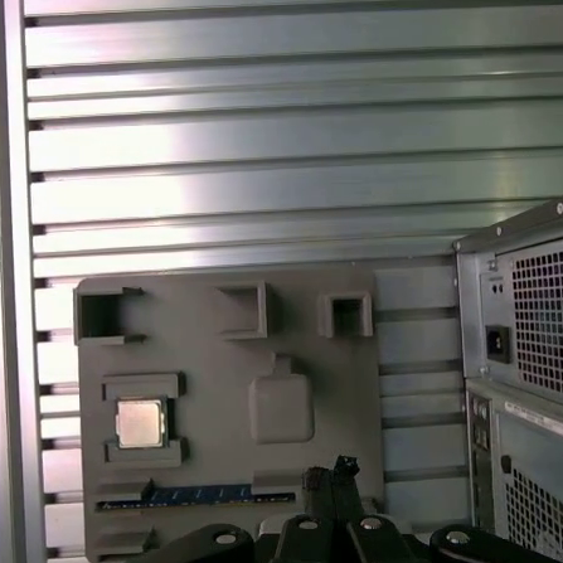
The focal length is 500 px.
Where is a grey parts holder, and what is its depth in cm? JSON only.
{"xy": [218, 384], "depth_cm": 36.5}
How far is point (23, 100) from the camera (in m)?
0.376
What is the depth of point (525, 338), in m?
0.297
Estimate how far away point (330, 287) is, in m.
0.371
